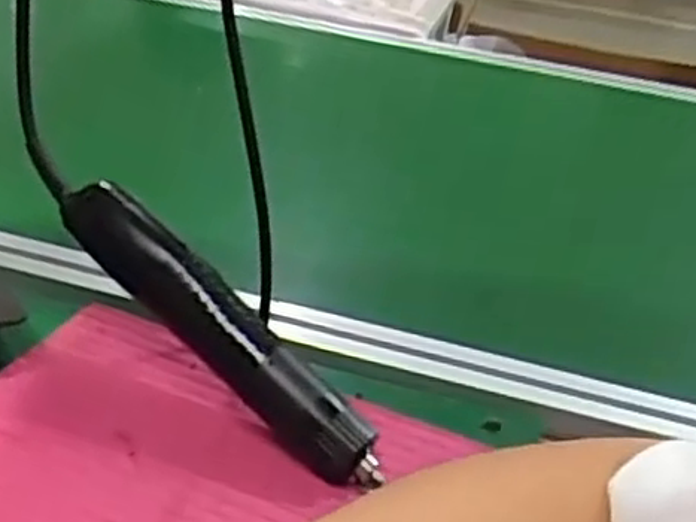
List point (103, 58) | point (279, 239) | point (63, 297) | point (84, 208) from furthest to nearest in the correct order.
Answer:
point (279, 239) > point (103, 58) > point (63, 297) > point (84, 208)

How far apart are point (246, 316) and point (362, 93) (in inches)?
30.13

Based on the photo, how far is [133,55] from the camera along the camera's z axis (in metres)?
1.214

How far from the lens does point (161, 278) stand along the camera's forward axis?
18.85 inches

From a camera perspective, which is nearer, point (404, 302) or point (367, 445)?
point (367, 445)

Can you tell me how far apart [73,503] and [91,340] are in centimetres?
12.8

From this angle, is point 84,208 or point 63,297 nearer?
point 84,208

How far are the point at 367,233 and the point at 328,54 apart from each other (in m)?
0.384

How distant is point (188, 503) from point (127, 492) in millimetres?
28

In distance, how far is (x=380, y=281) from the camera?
1521mm

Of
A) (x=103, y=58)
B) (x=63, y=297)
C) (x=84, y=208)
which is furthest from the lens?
(x=103, y=58)

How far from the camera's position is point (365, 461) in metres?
0.451

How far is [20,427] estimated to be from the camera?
445 millimetres

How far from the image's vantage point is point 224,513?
0.416 m

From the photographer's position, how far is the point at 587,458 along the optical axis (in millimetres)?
384

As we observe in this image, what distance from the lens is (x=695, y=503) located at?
1.079 feet

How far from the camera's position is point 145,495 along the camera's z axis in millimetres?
414

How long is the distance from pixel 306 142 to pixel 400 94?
0.499 ft

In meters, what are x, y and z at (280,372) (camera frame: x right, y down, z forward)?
(-0.032, 0.052, 0.453)

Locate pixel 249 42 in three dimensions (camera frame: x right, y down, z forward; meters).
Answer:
(-0.112, -0.244, 1.107)

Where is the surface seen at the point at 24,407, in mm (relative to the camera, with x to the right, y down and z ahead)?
(-158, 71, 458)

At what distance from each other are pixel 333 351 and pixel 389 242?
0.904 meters
